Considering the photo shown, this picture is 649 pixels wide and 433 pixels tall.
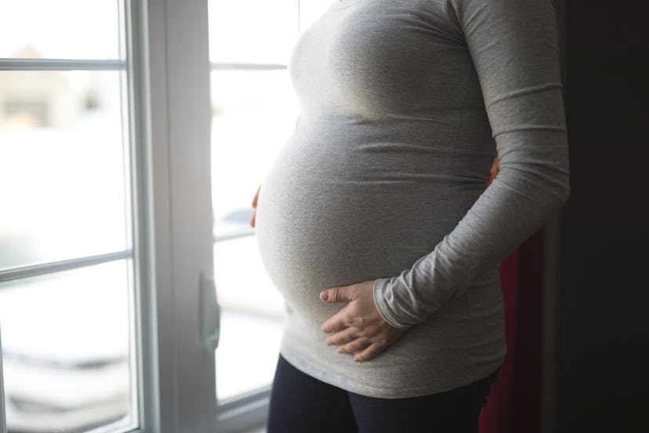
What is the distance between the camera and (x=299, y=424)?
3.72 ft

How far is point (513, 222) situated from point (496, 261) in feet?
0.20

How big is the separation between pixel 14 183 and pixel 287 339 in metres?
0.55

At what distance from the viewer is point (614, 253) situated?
0.26 meters

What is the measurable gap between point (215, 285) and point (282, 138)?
0.40 meters

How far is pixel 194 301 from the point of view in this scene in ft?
4.95

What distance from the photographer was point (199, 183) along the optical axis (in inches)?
58.2

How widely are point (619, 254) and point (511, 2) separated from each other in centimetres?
64

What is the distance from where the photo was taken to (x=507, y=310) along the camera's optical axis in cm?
172

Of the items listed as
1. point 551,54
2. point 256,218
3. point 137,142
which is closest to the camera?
point 551,54

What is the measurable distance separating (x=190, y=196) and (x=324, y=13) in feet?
1.70

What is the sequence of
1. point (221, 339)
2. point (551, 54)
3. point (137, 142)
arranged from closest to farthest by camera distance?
1. point (551, 54)
2. point (137, 142)
3. point (221, 339)

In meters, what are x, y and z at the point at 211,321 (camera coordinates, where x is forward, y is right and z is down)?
(1.53, -0.24, 0.23)

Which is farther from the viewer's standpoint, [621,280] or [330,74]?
[330,74]

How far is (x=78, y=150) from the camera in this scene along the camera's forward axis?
4.33 ft

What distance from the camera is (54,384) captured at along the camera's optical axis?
1.33 m

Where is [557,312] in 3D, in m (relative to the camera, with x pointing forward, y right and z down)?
(0.25, 0.08, 0.03)

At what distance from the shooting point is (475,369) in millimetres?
983

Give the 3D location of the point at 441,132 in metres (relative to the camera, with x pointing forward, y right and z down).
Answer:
(0.95, 0.16, -0.11)

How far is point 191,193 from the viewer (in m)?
1.46

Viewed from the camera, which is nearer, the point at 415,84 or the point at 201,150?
the point at 415,84

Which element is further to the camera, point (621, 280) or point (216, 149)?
point (216, 149)

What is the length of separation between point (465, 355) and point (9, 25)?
2.98 ft
